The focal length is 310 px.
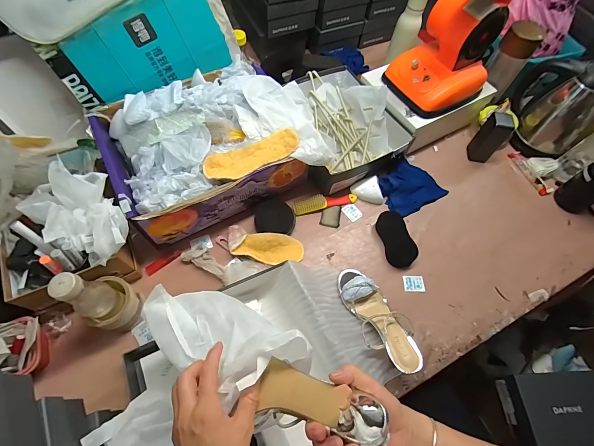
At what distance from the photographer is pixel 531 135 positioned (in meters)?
0.83

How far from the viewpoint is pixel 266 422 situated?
35.2 centimetres

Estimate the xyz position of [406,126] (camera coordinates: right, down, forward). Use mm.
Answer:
(272, -239, 763)

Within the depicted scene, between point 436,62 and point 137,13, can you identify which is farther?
point 436,62

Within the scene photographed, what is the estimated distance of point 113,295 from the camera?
0.55 m

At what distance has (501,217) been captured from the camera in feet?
2.50

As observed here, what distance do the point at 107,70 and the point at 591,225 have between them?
1180 mm

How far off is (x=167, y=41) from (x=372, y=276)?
26.72 inches

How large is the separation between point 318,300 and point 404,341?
0.578ft

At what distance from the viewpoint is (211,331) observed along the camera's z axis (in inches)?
16.83

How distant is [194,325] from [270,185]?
13.87 inches

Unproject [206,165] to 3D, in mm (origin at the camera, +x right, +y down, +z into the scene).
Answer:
(-178, -114, 606)

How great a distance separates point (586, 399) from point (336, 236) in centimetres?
72.1

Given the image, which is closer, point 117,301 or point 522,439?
point 117,301

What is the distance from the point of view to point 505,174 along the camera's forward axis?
2.725 feet

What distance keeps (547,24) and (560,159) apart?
0.36 meters

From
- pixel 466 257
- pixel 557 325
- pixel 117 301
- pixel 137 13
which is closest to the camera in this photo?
pixel 117 301

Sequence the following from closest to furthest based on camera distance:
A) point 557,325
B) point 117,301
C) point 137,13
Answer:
point 117,301, point 137,13, point 557,325

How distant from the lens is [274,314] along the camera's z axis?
62.1 centimetres

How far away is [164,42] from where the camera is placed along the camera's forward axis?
658 mm

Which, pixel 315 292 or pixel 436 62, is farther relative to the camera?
pixel 436 62

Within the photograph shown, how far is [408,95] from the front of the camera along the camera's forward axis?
2.471ft

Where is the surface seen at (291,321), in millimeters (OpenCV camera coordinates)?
(-11, 194, 602)
